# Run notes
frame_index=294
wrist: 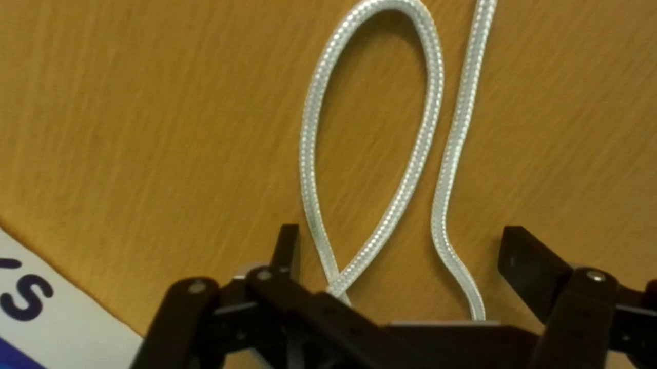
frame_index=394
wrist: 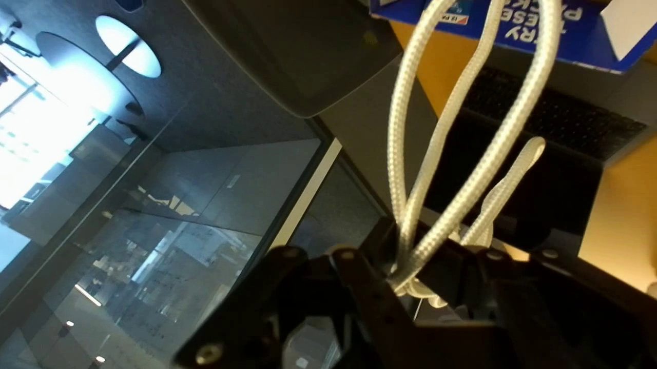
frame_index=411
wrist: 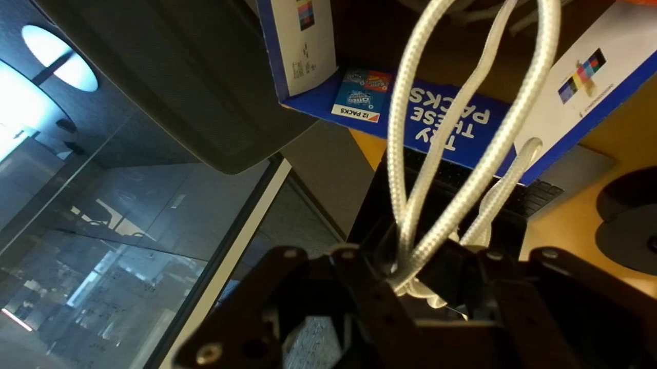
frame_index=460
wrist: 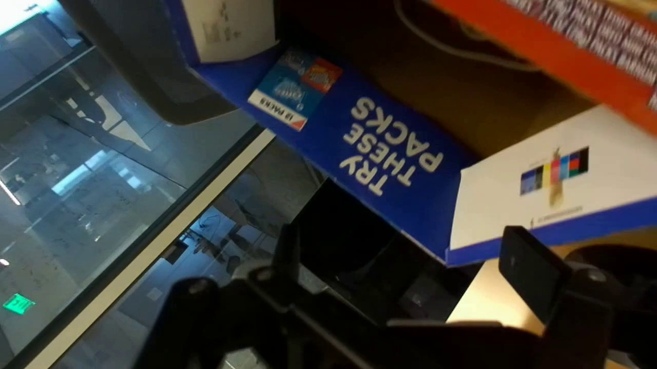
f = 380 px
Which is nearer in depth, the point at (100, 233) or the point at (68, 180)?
point at (100, 233)
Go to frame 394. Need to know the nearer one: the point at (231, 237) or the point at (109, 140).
point at (231, 237)
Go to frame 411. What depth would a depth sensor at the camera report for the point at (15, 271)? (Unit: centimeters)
349.8
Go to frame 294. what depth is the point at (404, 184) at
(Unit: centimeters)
15.5
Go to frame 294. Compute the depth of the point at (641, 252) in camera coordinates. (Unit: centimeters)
17.3
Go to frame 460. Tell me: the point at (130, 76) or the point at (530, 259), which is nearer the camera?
point at (530, 259)
